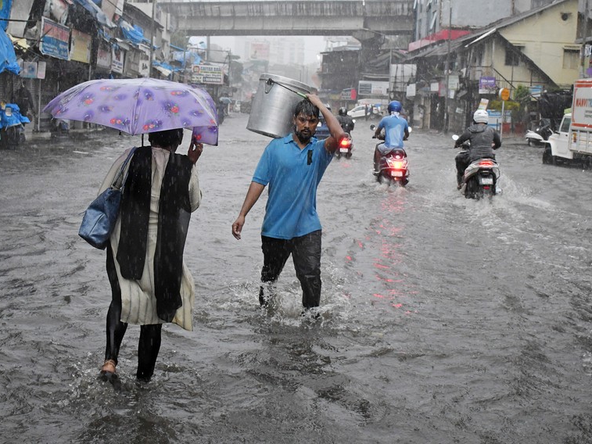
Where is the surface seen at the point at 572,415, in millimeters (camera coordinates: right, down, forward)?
(1447, 1015, 4284)

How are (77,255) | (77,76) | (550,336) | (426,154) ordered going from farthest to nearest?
(77,76) > (426,154) > (77,255) > (550,336)

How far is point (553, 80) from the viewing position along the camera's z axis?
4691 centimetres

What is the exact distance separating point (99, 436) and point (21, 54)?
2136cm

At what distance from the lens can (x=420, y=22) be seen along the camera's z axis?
237ft

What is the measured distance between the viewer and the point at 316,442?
3849 mm

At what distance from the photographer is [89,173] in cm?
1639

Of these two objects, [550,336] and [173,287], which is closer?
[173,287]

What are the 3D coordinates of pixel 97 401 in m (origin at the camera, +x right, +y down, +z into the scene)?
(-1.04, 0.94, 4.25)

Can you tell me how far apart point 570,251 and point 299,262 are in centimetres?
484

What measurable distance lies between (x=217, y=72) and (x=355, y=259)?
61.0 meters

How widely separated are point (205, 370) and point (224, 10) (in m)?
68.2

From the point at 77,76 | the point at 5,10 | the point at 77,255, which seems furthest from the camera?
the point at 77,76

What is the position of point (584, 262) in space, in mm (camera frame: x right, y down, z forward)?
(3045, 425, 8625)

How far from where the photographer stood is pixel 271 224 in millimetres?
5541

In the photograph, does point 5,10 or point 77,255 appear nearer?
point 77,255

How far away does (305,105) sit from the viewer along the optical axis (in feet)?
17.1

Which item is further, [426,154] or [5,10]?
[426,154]

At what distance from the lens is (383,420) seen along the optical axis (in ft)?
13.6

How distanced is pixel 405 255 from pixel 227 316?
3235 mm

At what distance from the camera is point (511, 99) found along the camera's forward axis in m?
45.9

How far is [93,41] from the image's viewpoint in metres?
32.7

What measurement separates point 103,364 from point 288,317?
6.31 feet
